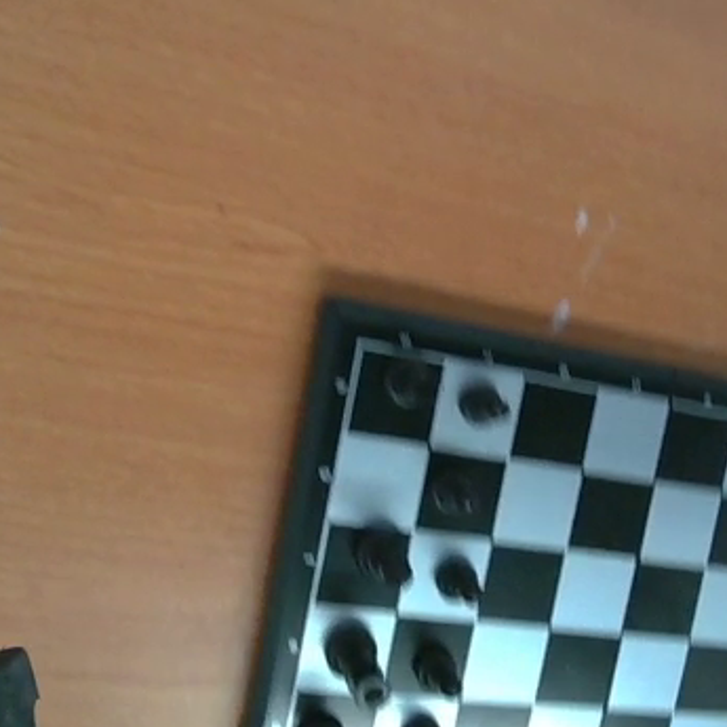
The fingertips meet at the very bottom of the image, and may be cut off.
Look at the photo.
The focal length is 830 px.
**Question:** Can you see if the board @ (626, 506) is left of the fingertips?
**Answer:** no

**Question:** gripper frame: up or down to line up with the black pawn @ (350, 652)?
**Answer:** down

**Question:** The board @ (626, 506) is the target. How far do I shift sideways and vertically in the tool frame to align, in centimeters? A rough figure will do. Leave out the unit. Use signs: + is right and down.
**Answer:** (8, 10)

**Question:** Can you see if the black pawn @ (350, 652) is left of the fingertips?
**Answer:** yes

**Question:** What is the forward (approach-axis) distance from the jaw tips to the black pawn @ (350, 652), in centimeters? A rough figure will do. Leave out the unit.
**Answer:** 16

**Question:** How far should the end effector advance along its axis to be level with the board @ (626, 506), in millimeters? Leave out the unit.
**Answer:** 208

